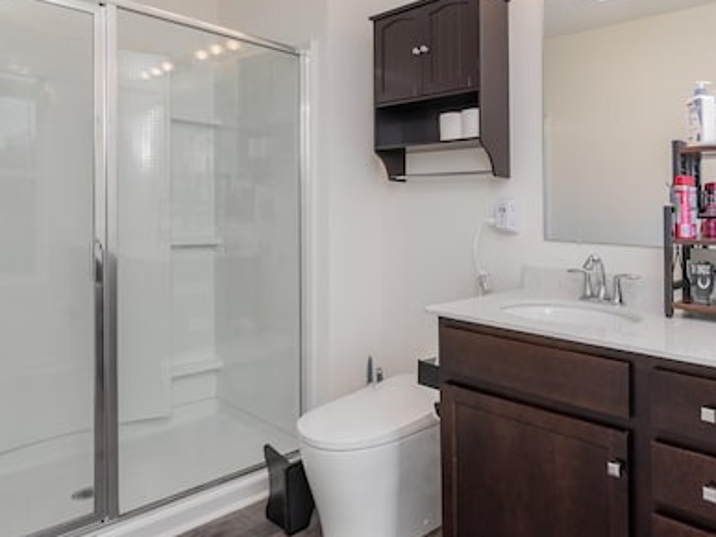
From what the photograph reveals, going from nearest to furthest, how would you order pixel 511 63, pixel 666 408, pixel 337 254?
pixel 666 408 < pixel 511 63 < pixel 337 254

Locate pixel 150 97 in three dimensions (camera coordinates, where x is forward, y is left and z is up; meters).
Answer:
(2.33, 0.83, 0.71)

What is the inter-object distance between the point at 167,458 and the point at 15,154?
1.35m

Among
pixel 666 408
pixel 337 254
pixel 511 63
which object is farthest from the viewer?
pixel 337 254

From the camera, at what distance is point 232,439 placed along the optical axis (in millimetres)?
2725

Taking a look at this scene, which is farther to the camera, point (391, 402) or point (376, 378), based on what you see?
point (376, 378)

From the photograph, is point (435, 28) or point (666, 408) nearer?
point (666, 408)

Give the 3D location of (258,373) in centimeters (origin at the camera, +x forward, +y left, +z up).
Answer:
(281, 46, -50)

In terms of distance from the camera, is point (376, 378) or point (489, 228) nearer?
point (489, 228)

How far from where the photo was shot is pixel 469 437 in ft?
5.21

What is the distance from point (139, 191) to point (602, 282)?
181 centimetres

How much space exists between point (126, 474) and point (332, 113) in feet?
5.39

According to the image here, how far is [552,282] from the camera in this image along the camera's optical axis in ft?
6.30

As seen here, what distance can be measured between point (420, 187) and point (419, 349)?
2.39 ft

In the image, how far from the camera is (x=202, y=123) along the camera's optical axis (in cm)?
254

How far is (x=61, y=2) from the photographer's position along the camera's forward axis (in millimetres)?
1982

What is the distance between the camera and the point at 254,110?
2642mm

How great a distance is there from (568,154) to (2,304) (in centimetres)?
220

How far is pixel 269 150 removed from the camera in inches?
104

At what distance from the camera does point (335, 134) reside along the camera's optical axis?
2.46 metres

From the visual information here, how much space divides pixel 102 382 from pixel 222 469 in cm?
64

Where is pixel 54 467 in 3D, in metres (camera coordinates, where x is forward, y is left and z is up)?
(2.38, 1.14, -0.75)

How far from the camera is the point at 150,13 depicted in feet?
7.08
